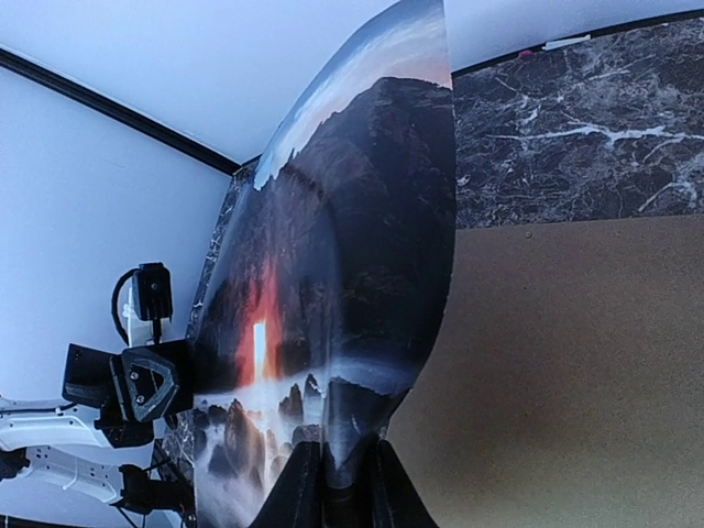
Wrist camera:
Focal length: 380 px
Question: Out of the surface at <463, 240> and the surface at <648, 307>, which is closer in?
Answer: The surface at <648, 307>.

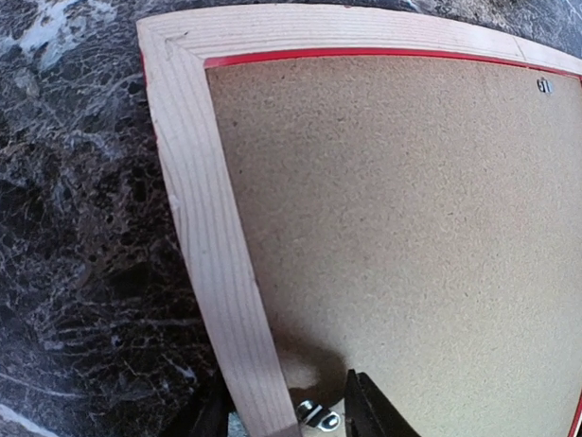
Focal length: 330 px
Question: Out of the surface at <104, 339> and the surface at <388, 82>, which is closer in?
Answer: The surface at <104, 339>.

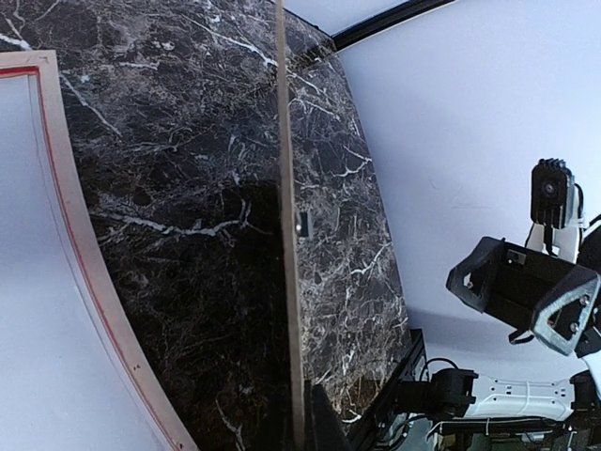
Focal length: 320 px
Question: Out of the surface at <536, 206> and the surface at <72, 183>, which is closer in?
Answer: The surface at <72, 183>.

